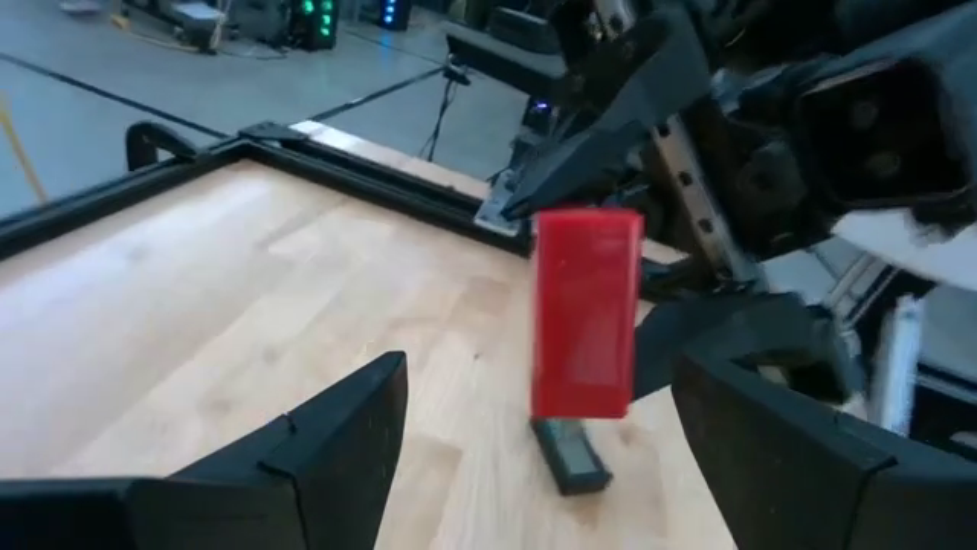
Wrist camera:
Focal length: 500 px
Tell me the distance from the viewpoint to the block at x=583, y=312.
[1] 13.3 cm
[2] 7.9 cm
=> 1
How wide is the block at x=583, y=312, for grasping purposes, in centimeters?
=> 2.7 cm
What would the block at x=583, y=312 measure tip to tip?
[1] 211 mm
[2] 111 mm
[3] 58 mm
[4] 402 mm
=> 3
